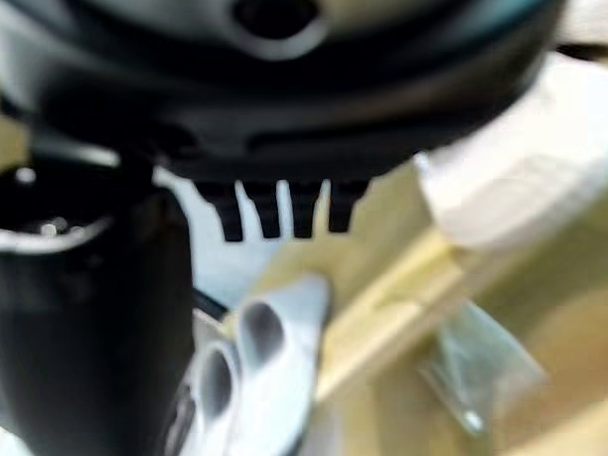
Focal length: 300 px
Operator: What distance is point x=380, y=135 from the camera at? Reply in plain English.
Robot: From the viewpoint of this photo, point x=380, y=135 is 5.9 centimetres away.
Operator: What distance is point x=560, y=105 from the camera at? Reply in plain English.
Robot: From the viewpoint of this photo, point x=560, y=105 is 14.0 centimetres away.
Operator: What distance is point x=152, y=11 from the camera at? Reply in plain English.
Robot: From the viewpoint of this photo, point x=152, y=11 is 4.1 centimetres away.
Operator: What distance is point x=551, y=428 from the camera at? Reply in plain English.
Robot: From the viewpoint of this photo, point x=551, y=428 is 24.7 centimetres away.
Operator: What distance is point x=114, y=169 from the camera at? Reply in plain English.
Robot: From the viewpoint of this photo, point x=114, y=169 is 6.3 centimetres away.
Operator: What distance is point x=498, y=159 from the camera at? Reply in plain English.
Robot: From the viewpoint of this photo, point x=498, y=159 is 15.1 centimetres away.
